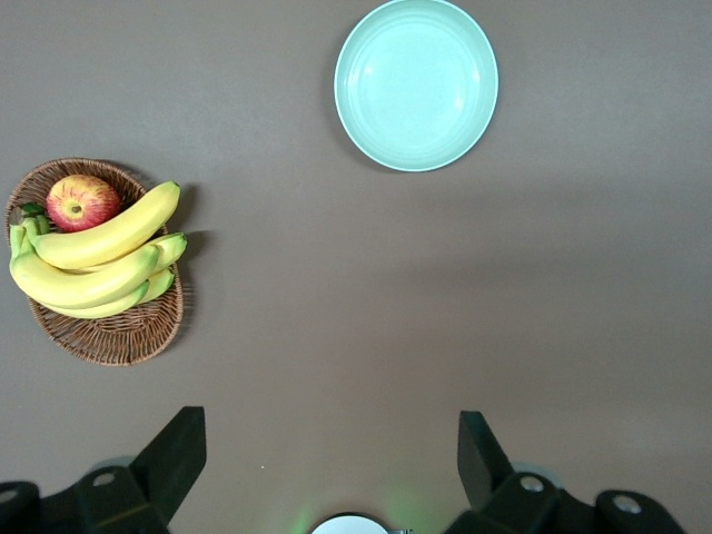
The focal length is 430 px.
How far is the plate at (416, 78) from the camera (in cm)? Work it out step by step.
Actual size ~ 19.9 cm
Edge pixels: (334, 85), (497, 85)
Apparent size = 497 - 334 = 163 px
Depth = focal length * actual size / apparent size = 430 * 19.9 / 163 = 52.5 cm
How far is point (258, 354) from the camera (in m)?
0.629
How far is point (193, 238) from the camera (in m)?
0.584
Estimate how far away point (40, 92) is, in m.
0.531
